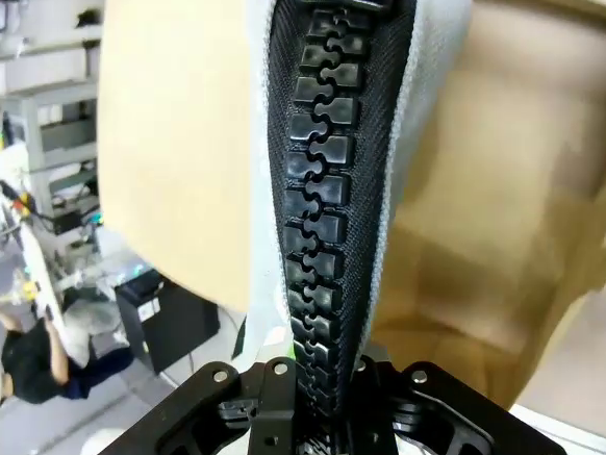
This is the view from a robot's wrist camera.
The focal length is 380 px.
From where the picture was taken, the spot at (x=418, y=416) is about 4 in away.
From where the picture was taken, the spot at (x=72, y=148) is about 59 in away.
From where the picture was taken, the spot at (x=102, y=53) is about 11 in away.
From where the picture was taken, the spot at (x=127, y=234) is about 13 in away.
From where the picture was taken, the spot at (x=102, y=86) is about 11 in away.
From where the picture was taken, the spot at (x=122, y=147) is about 12 in away.
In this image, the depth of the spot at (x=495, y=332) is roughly 10 in.
